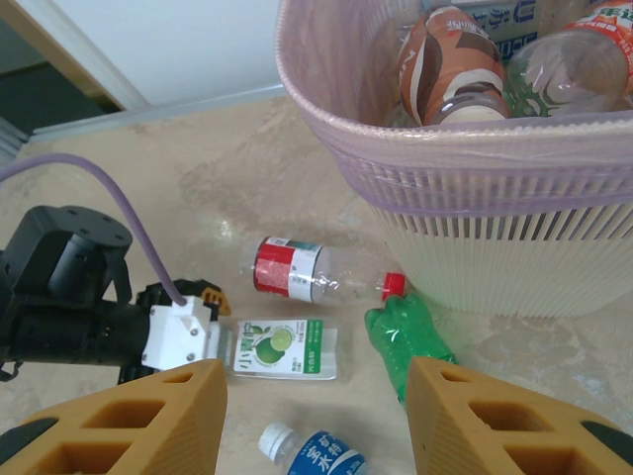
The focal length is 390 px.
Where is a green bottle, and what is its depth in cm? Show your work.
Position in the image: (406, 341)
Endpoints: (384, 361), (436, 331)
Apparent size = √((436 - 384)² + (361 - 331)²) = 60 px
Actual size ≈ 5.5 cm
Distance from the camera = focal length × actual size / apparent size = 390 × 5.5 / 60 = 35.8 cm
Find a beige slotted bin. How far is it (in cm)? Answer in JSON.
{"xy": [495, 247], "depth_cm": 21.0}
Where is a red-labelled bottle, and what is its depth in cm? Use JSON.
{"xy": [297, 269], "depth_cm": 39.6}
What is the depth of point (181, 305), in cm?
35.1
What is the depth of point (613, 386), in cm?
32.3
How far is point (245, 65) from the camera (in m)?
0.703
